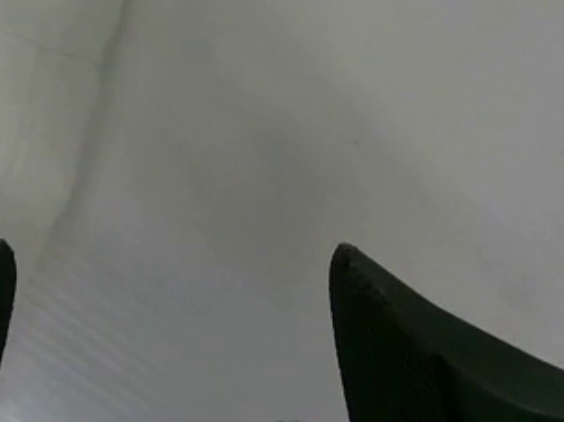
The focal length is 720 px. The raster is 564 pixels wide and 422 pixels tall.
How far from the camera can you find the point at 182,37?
0.657 ft

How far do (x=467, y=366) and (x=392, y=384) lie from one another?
0.67 inches

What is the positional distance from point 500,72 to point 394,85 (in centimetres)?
4.2

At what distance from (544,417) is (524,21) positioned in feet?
0.68

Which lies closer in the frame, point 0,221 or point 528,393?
point 528,393

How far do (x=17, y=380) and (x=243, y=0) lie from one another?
130 mm

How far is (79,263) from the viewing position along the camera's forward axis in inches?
8.15

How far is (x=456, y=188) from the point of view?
25.6cm

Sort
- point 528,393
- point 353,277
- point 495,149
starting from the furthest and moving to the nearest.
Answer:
point 495,149 → point 353,277 → point 528,393

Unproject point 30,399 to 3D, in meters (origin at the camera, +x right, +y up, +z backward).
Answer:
(-0.076, -0.057, -0.213)

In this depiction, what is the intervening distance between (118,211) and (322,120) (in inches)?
2.73

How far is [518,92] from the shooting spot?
0.26 metres

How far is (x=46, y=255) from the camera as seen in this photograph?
0.664 feet

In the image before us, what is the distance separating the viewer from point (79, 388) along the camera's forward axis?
21.9 centimetres

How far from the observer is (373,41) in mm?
226

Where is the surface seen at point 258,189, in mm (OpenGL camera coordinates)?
(-8, 7, -225)

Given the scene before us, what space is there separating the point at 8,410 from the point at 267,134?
4.48 inches

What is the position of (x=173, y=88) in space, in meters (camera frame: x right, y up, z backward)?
(-0.031, 0.035, -0.204)

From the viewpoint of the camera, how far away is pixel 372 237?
24.8 centimetres

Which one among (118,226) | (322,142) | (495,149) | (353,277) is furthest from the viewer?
(495,149)

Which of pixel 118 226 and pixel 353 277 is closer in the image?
pixel 353 277

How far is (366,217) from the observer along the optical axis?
0.24 meters

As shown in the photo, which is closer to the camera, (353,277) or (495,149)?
(353,277)
